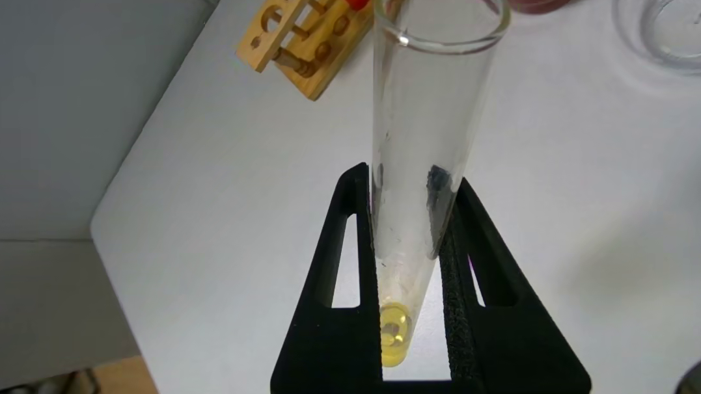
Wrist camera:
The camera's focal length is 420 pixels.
<question>Which of these two is further from the camera: the point at x=59, y=43, the point at x=597, y=1?</question>
<answer>The point at x=59, y=43</answer>
<question>Which of these two is further from the camera: the point at x=256, y=355, the point at x=208, y=87?</question>
<answer>The point at x=208, y=87</answer>
<question>Along the viewing direction, how far away is the point at x=325, y=97 (cm)?</question>
<answer>Roughly 42.4 cm</answer>
<question>Find the distance between the point at x=597, y=1 and the point at x=208, y=87. Use cm.</question>
<answer>Roughly 42.7 cm</answer>
<question>How far from the camera would you say the point at x=267, y=323 is (cm)?</question>
<answer>Roughly 43.8 cm</answer>
<question>need distance the point at x=325, y=97 to the point at x=267, y=323
Use cm.</question>
<answer>Roughly 23.9 cm</answer>
